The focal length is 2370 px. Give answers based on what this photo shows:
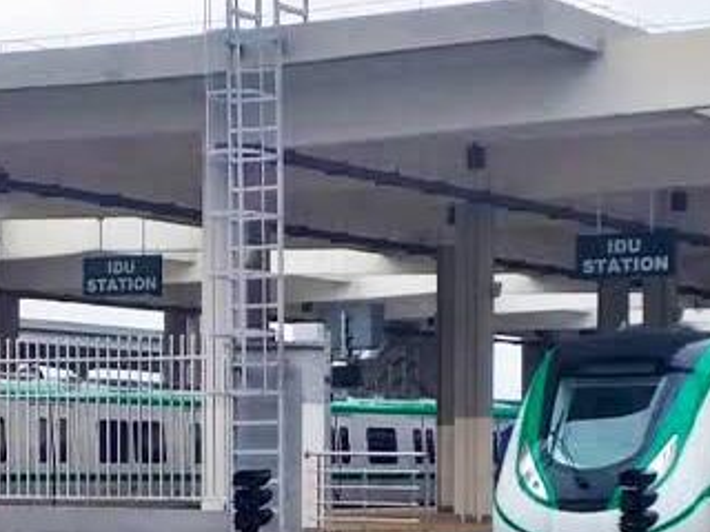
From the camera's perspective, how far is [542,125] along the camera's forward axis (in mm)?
24322

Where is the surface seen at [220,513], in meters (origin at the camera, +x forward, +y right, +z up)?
(20.45, -1.16, -2.15)

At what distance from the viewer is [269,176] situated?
77.4 feet

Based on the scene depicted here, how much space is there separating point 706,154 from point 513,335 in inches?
1197

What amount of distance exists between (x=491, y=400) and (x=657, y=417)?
28.9ft

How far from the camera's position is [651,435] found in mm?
20014

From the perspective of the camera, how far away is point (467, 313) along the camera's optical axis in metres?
29.0

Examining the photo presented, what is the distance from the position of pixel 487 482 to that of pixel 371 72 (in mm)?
6451

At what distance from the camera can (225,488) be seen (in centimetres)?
2096

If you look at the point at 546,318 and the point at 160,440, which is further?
the point at 546,318

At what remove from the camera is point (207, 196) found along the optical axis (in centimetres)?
2328

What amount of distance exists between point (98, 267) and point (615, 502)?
1442 cm

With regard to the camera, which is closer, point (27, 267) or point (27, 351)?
point (27, 351)

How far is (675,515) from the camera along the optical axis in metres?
19.8

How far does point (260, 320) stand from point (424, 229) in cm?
1114

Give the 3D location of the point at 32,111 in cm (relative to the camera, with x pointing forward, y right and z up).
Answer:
(2538, -347, 166)

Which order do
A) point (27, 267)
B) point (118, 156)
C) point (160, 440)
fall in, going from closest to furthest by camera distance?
point (160, 440) < point (118, 156) < point (27, 267)

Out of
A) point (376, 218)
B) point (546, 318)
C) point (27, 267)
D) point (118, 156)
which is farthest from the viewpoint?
point (546, 318)

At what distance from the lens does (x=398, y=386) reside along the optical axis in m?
59.2

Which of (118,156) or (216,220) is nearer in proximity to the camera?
(216,220)

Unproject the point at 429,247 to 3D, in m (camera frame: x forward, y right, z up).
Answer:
(33.71, 1.05, 0.27)

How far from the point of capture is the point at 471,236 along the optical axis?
29.2m

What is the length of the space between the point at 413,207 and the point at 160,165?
4826 mm
